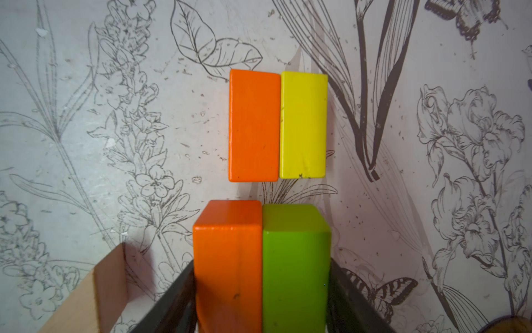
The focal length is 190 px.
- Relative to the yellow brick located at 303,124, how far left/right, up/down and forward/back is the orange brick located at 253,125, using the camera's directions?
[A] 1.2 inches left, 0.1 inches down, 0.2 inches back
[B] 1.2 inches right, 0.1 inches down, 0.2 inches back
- [A]
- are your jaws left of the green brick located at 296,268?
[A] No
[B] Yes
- [B]
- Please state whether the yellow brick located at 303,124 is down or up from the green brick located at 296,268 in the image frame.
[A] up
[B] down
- [A]
